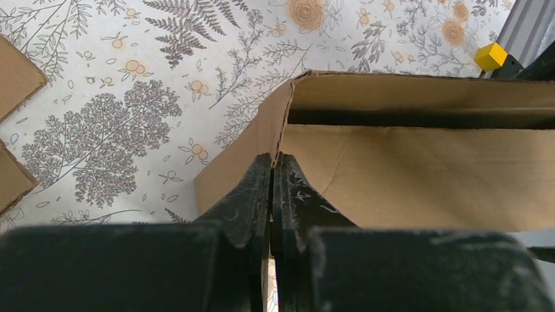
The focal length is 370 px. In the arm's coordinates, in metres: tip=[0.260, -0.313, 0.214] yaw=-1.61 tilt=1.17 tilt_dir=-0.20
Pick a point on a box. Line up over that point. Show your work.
Box: at (447, 173)
Going straight down, the gripper lands at: (201, 190)
Gap right in the picture ≈ 0.103 m
Gap up in the picture ≈ 0.001 m
Picture right, in the arm's axes = (cos(yaw), sin(yaw)) = (cos(-1.61), sin(-1.61)) = (-0.039, -0.999)
Picture up, in the arm's axes = (-sin(yaw), cos(yaw)) = (0.999, -0.039)
Move = gap right × picture right + gap up × picture up = 0.103 × (-0.039, -0.999) + 0.001 × (0.999, -0.039) = (-0.003, -0.103) m
Target = tip + move = (0.260, -0.313) + (-0.003, -0.103) = (0.257, -0.416) m
Length of the move = √((-0.003)² + (-0.103)²) = 0.103 m
Lined up already (within 0.02 m)? 0.103 ≥ 0.02, so no
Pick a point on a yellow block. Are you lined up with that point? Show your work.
Yellow block: at (492, 56)
Going straight down, the gripper lands at: (201, 190)
Gap right in the picture ≈ 0.362 m
Gap up in the picture ≈ 0.181 m
Picture right, in the arm's axes = (cos(yaw), sin(yaw)) = (cos(-1.61), sin(-1.61)) = (-0.039, -0.999)
Picture up, in the arm's axes = (-sin(yaw), cos(yaw)) = (0.999, -0.039)
Move = gap right × picture right + gap up × picture up = 0.362 × (-0.039, -0.999) + 0.181 × (0.999, -0.039) = (0.167, -0.369) m
Target = tip + move = (0.260, -0.313) + (0.167, -0.369) = (0.427, -0.682) m
Length of the move = √(0.167² + (-0.369)²) = 0.405 m
Lined up (within 0.02 m)? 0.405 ≥ 0.02, so no
